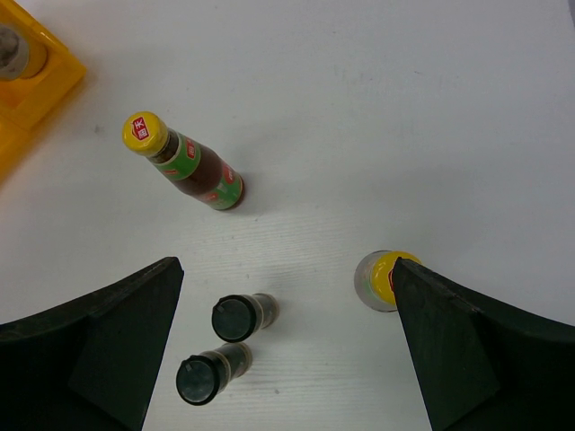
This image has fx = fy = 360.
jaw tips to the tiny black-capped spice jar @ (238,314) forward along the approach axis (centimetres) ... 5.3
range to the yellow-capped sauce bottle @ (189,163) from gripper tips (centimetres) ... 19.1
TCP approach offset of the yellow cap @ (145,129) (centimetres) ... 13.6
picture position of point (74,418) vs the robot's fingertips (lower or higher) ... lower
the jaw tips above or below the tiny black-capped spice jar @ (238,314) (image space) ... above
